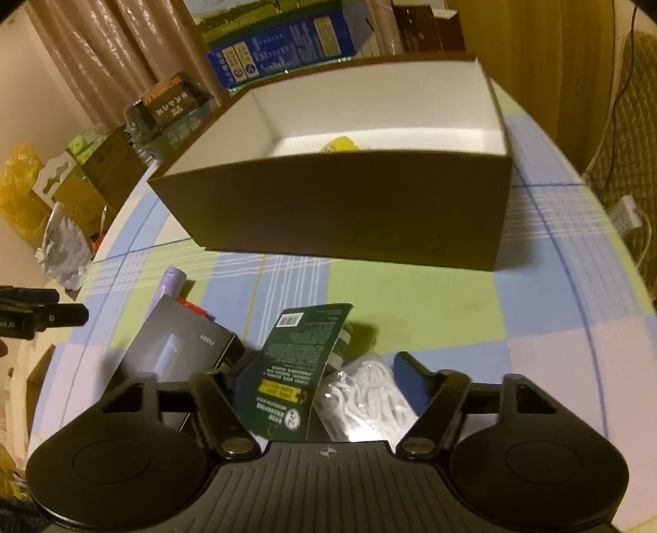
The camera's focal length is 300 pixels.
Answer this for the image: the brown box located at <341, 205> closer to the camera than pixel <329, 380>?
Nope
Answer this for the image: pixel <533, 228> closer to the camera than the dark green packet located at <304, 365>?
Nope
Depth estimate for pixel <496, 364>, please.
Around 19.5 centimetres
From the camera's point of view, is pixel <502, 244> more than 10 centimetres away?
Yep
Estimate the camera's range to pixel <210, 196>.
Around 27.3 centimetres
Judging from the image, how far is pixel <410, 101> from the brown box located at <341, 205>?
Around 24.6 centimetres
